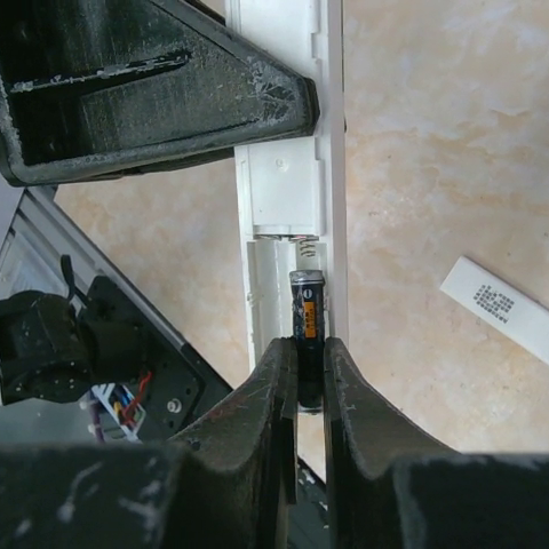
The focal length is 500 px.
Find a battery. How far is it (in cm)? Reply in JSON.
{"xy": [304, 279], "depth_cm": 14.4}
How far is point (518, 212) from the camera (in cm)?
32.9
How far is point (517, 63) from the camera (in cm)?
33.5
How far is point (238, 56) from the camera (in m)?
0.124
